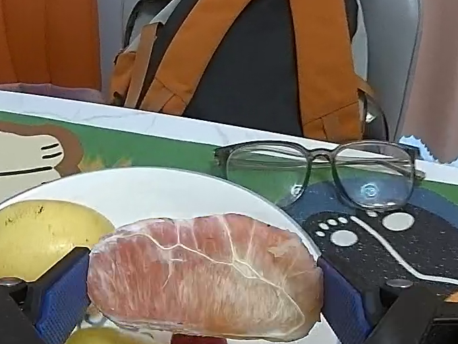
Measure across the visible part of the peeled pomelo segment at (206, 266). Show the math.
True span ~ 3.5 cm
Edges: (201, 334), (211, 215)
Span in the image = sqrt((211 - 201)**2 + (334 - 215)**2) = 119 px
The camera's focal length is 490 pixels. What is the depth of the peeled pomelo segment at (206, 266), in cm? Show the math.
Distance from the camera = focal length * true span / span in the image = 490 * 3.5 / 119 = 14.4 cm
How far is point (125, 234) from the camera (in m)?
0.14
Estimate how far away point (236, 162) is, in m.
0.34
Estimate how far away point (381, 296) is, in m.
0.10
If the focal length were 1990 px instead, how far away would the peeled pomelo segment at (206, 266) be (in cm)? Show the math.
Distance from the camera = focal length * true span / span in the image = 1990 * 3.5 / 119 = 58.5 cm
